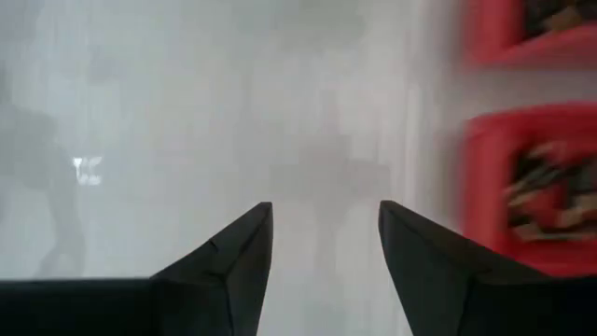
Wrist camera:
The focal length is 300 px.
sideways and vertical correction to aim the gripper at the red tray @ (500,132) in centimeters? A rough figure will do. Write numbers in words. right: eleven centimetres and up: one centimetre
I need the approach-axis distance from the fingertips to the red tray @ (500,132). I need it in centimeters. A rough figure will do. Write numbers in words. nine centimetres
